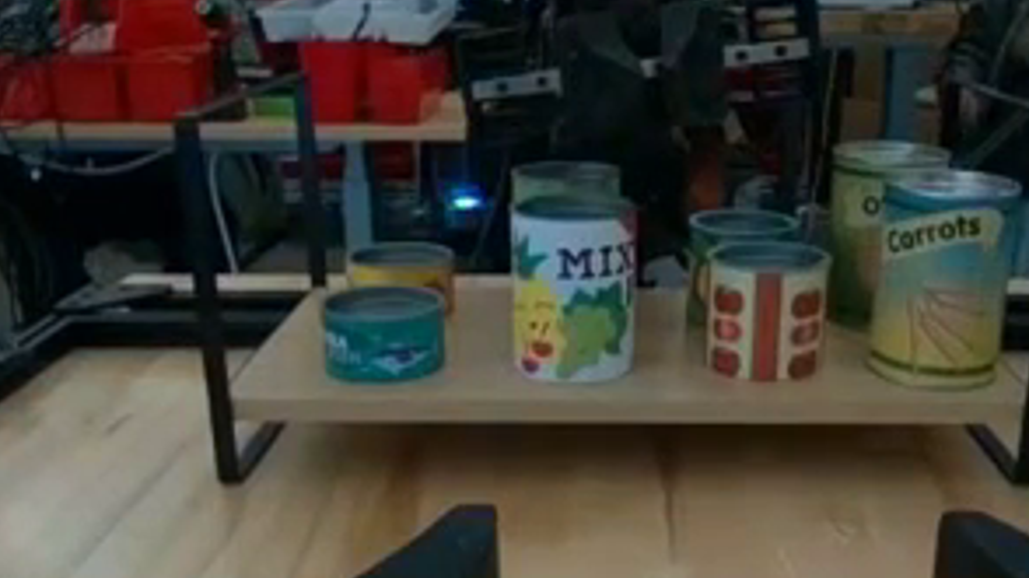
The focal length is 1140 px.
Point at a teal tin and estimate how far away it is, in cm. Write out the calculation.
Location: (390, 317)
Edge pixels: (327, 336), (442, 336)
Apparent size = 442 − 327 = 115 px
Physical size ≈ 5.8 cm
Distance = focal length × physical size / apparent size = 1140 × 5.8 / 115 = 57.5 cm
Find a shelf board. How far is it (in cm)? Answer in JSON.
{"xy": [481, 394], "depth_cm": 56.7}
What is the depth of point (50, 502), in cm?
54.3
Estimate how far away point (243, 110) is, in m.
2.225
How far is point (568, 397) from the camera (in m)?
0.561
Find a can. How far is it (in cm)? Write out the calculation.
Location: (950, 208)
Edge pixels: (883, 273), (1005, 285)
Apparent size = √((1005 − 883)² + (285 − 273)²) = 123 px
Physical size ≈ 6.0 cm
Distance = focal length × physical size / apparent size = 1140 × 6.0 / 123 = 55.6 cm
